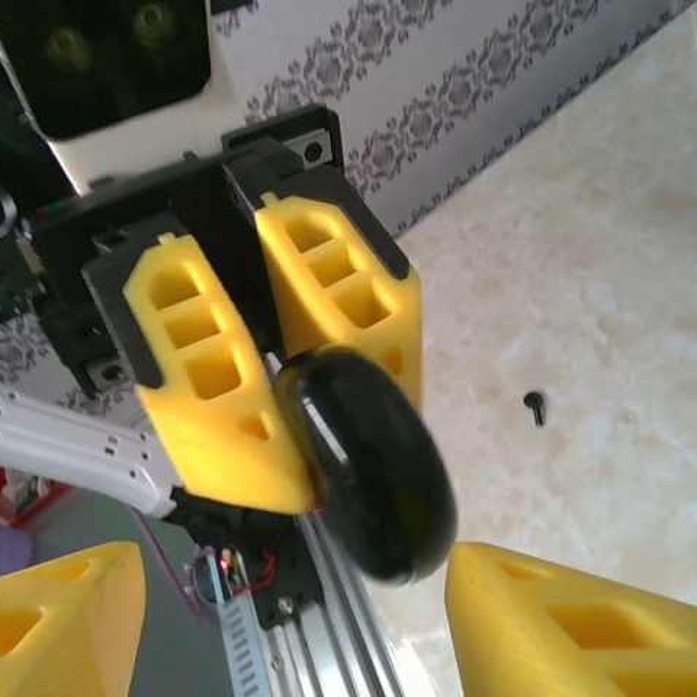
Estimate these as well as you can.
<question>What distance is the case from the camera at? Round it. Spell it out.</question>
<answer>four inches</answer>
<question>What distance is the black earbud from the camera at? Round it. Spell it out.</question>
<answer>twenty inches</answer>
<question>The case width? Round it. Spell it out.</question>
<answer>one inch</answer>
<question>From end to end, how long is the case? Round it. Spell it out.</question>
<answer>two inches</answer>
<question>For the log: distance between the black earbud at pixel (536,405) and the case at pixel (372,465)? Round it. Spell it out.</question>
<answer>eighteen inches</answer>
